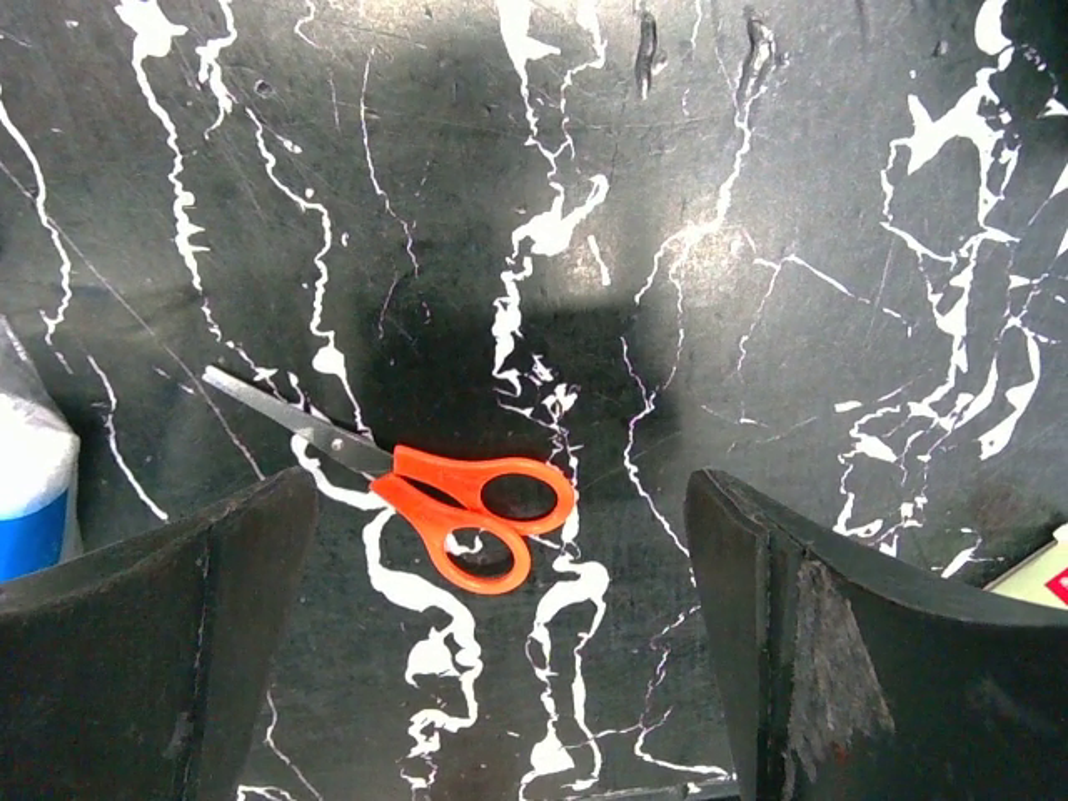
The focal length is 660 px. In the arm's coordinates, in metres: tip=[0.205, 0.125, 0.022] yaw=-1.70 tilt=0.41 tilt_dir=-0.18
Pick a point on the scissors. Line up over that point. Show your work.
Scissors: at (461, 479)
Going straight down, the gripper lands at: (499, 453)
Error right in the image ~ -0.009 m
Error up in the image ~ -0.006 m
Image right, in the arm's axes = (cos(yaw), sin(yaw)) = (cos(-1.70), sin(-1.70)) = (-0.129, -0.992)
Image up, in the arm's axes = (-sin(yaw), cos(yaw)) = (0.992, -0.129)
Move = error right * image right + error up * image up = -0.009 * (-0.129, -0.992) + (-0.006) * (0.992, -0.129) = (-0.005, 0.010) m
Target = tip + move = (0.205, 0.125) + (-0.005, 0.010) = (0.200, 0.135) m
Length of the move = sqrt((-0.005)**2 + 0.010**2) = 0.011 m
Lined up already (within 0.02 m)? 0.011 < 0.02, so yes
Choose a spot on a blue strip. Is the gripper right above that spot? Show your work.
Blue strip: at (30, 541)
Going straight down, the gripper lands at: (499, 453)
Error right in the image ~ -0.095 m
Error up in the image ~ -0.002 m
Image right, in the arm's axes = (cos(yaw), sin(yaw)) = (cos(-1.70), sin(-1.70)) = (-0.129, -0.992)
Image up, in the arm's axes = (-sin(yaw), cos(yaw)) = (0.992, -0.129)
Move = error right * image right + error up * image up = -0.095 * (-0.129, -0.992) + (-0.002) * (0.992, -0.129) = (0.010, 0.094) m
Target = tip + move = (0.205, 0.125) + (0.010, 0.094) = (0.215, 0.219) m
Length of the move = sqrt(0.010**2 + 0.094**2) = 0.095 m
Lined up (within 0.02 m)? 0.095 >= 0.02, so no
